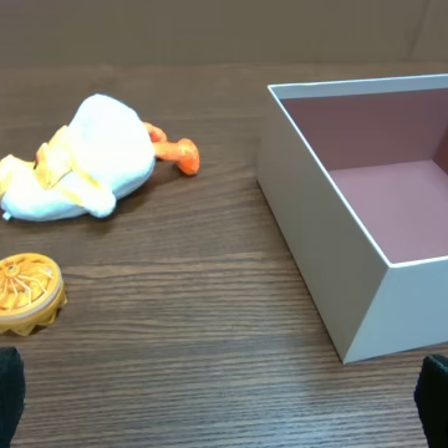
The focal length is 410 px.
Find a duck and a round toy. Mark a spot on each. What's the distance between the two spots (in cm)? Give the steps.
Duck: pixel (90, 167), depth ≈ 30.2 cm
Round toy: pixel (20, 298), depth ≈ 24.4 cm
Offset across the image ≈ 9.1 cm
Depth offset = 30.2 − 24.4 = 5.8 cm
Total distance = √(offset across the image² + depth offset²) = √(9.1² + 5.8²) = 10.8 cm
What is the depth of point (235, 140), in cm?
43.0
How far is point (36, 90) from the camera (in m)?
0.50
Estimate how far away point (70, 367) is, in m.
0.24
